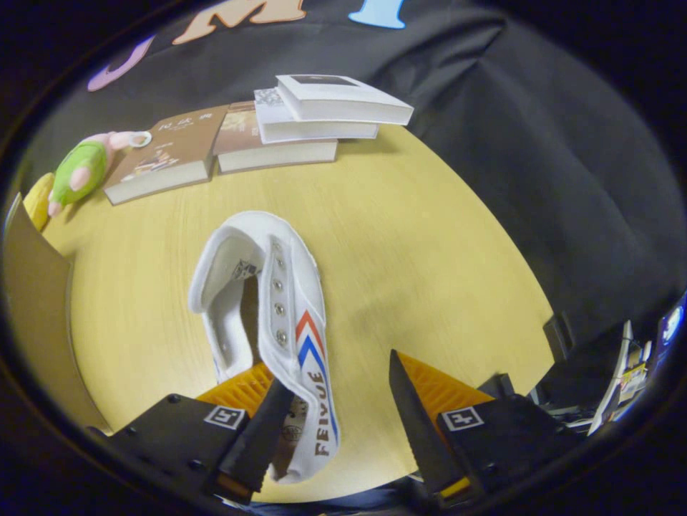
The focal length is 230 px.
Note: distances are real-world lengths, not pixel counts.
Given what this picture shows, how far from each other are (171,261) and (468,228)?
380mm

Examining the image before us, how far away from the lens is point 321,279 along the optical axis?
0.22 metres

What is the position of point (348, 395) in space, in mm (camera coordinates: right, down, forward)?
(3, 134, 168)

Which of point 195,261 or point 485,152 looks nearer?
point 195,261

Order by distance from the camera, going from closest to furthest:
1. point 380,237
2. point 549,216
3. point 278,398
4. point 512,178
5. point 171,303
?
point 278,398
point 171,303
point 380,237
point 549,216
point 512,178

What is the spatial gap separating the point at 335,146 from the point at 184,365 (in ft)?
1.17

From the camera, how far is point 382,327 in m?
0.21

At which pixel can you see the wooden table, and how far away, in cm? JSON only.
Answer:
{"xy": [433, 236], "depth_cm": 27.9}

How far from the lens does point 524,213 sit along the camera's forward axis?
589 mm

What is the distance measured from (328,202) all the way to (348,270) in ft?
0.34

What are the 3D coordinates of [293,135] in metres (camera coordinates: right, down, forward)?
(-0.069, -0.189, 0.272)

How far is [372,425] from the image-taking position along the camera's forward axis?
0.503 ft

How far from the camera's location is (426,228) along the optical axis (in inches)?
11.21

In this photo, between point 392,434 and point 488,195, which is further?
point 488,195

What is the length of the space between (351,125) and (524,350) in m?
0.42

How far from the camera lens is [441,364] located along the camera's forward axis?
19.3 centimetres

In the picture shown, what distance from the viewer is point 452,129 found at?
69.5 centimetres

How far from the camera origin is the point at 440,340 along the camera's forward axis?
20.8 centimetres
